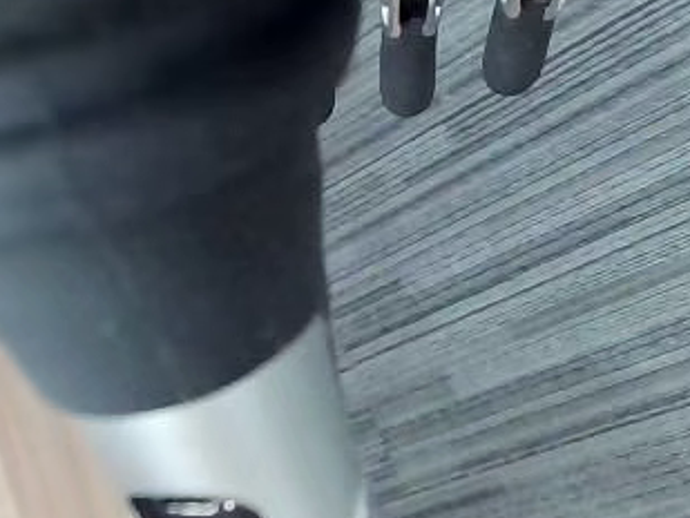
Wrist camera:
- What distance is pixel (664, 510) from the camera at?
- 58.0 centimeters
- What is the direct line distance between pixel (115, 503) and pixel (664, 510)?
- 54.9 centimeters
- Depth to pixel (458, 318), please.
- 64.7 centimeters
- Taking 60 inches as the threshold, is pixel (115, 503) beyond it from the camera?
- Nope
